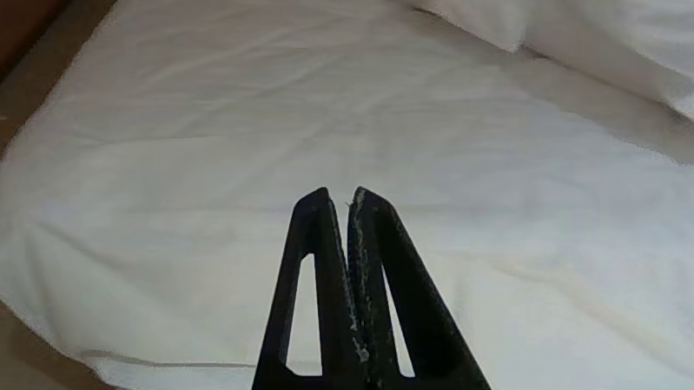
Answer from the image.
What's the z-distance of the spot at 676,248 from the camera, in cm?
~51.4 cm.

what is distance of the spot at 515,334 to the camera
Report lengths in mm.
~558 mm.

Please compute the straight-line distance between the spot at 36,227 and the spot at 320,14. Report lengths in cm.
~47.1 cm.

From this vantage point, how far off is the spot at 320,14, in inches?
~31.2 in.

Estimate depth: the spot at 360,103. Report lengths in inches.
~23.9 in.

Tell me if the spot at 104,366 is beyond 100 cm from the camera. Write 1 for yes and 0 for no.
0

